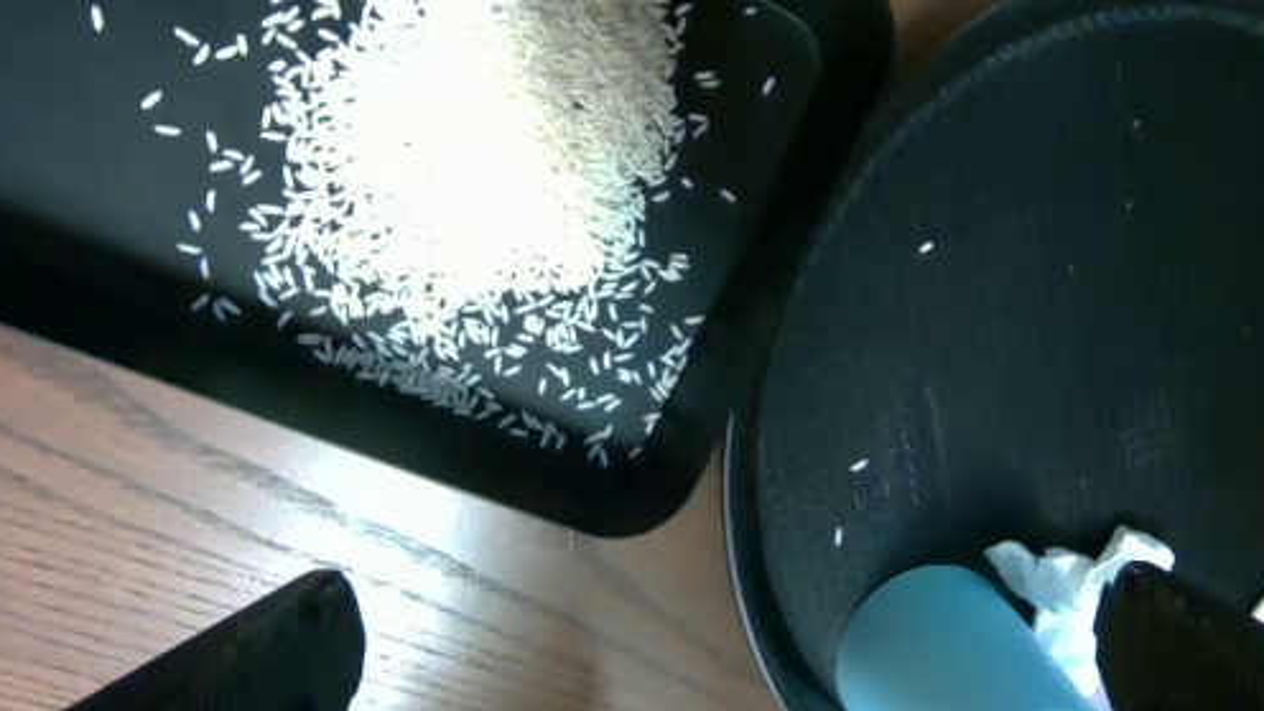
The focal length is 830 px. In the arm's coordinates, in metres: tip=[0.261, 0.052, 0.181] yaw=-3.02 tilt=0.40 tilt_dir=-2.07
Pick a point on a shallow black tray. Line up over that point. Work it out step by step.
Shallow black tray: at (54, 192)
Where the gripper would land: (593, 344)
Gap right in the image ≈ -0.153 m
Gap up in the image ≈ 0.048 m
Image right, in the arm's axes = (cos(yaw), sin(yaw)) = (cos(-3.02), sin(-3.02)) = (-0.993, -0.121)
Image up, in the arm's axes = (-sin(yaw), cos(yaw)) = (0.121, -0.993)
Move = gap right · image right + gap up · image up = -0.153 · (-0.993, -0.121) + 0.048 · (0.121, -0.993) = (0.158, -0.029) m
Target = tip + move = (0.261, 0.052) + (0.158, -0.029) = (0.419, 0.023) m
Length of the move = √(0.158² + (-0.029)²) = 0.161 m
Already lined up (within 0.02 m)? 0.161 ≥ 0.02, so no
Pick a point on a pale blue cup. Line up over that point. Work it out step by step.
Pale blue cup: at (962, 699)
Where the gripper would land: (593, 344)
Gap right in the image ≈ 0.100 m
Gap up in the image ≈ -0.096 m
Image right, in the arm's axes = (cos(yaw), sin(yaw)) = (cos(-3.02), sin(-3.02)) = (-0.993, -0.121)
Image up, in the arm's axes = (-sin(yaw), cos(yaw)) = (0.121, -0.993)
Move = gap right · image right + gap up · image up = 0.100 · (-0.993, -0.121) + (-0.096) · (0.121, -0.993) = (-0.111, 0.083) m
Target = tip + move = (0.261, 0.052) + (-0.111, 0.083) = (0.150, 0.135) m
Length of the move = √((-0.111)² + 0.083²) = 0.139 m
Already lined up (within 0.02 m)? 0.139 ≥ 0.02, so no
